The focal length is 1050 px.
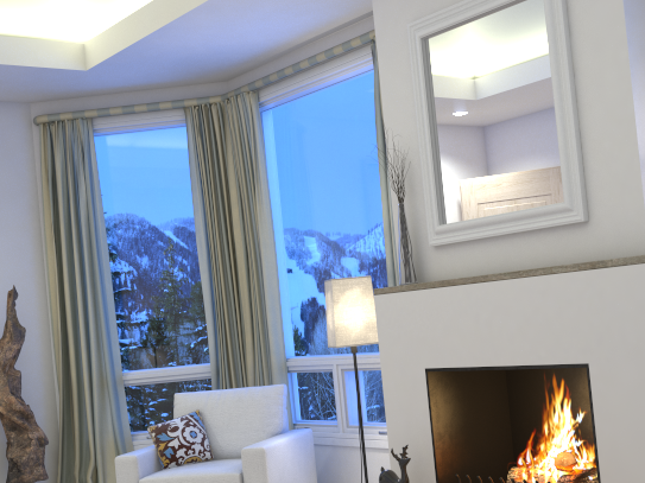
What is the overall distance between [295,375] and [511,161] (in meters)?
2.42

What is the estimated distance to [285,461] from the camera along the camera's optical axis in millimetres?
5162

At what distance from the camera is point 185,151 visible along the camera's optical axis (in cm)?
651

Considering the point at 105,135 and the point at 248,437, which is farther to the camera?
the point at 105,135

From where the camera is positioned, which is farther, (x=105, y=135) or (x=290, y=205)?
(x=105, y=135)

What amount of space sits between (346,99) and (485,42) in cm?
160

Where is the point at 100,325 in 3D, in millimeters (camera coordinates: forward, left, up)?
(6362, 1315, -504)

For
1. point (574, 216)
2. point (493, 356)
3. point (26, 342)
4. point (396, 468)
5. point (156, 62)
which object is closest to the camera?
point (574, 216)

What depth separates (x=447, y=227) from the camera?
425cm

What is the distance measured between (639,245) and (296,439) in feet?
7.86

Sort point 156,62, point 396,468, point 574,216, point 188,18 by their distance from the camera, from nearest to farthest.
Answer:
1. point 574,216
2. point 396,468
3. point 188,18
4. point 156,62

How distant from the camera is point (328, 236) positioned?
577cm

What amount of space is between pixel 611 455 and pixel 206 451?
97.4 inches

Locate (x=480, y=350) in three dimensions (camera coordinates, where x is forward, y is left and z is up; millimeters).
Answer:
(4034, -612, -424)

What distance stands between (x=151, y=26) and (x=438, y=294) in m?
2.10

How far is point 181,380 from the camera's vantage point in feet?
20.9

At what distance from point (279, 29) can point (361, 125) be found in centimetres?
64

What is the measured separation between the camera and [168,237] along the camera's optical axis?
649cm

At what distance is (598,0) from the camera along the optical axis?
3645 millimetres

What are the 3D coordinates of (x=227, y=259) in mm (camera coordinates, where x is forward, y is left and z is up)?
(6314, 561, -108)

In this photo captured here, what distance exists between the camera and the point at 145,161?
6.54 meters

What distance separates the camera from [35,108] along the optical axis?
259 inches

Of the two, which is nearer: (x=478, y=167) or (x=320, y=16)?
(x=478, y=167)
